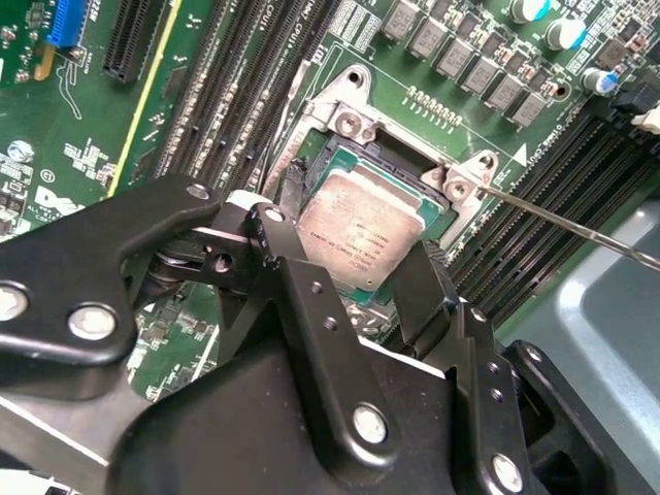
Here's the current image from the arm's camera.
Question: Please compute the straight-line distance between the thin locking lever @ (592, 235) and the point at (18, 21).
Answer: About 15.8 cm

Question: How far off is the point at (404, 285) from whoever took this picture?
Answer: About 14.5 cm

Question: Camera-to-point at (286, 133) range?
Answer: About 14.3 cm

Question: The point at (304, 297): more than 5 cm from the lens or not? Answer yes or no.
Answer: Yes

Question: How big is the depth gap between the point at (562, 136) and the thin locking lever @ (592, 235)?
Answer: About 4.1 cm

Question: How far does the camera sit from the cpu @ (361, 232)?
Answer: About 15.3 cm

Question: Along the optical axis, what's the offset from the point at (18, 21) to the point at (279, 178)?
Answer: About 4.5 cm

Question: How distant is the cpu @ (361, 232) from the point at (562, 136)?
Answer: About 7.9 cm

